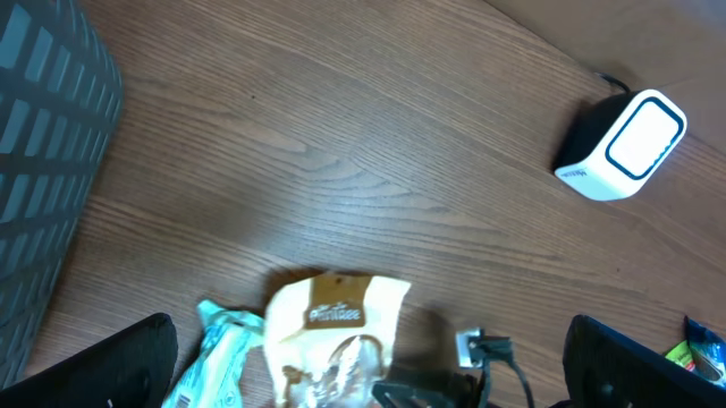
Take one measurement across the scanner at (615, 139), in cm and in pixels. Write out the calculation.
Real size ≈ 10.7 cm
Edges: (585, 114), (654, 172)
Size in pixels = √((654 − 585)² + (172 − 114)²) = 90 px
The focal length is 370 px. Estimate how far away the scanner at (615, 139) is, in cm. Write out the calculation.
Distance = focal length × real size ÷ size in pixels = 370 × 10.7 ÷ 90 = 44.0 cm
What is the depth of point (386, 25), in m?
0.418
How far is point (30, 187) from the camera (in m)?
0.221
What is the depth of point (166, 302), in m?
0.363
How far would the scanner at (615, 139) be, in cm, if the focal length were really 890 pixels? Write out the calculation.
Distance = focal length × real size ÷ size in pixels = 890 × 10.7 ÷ 90 = 105.8 cm
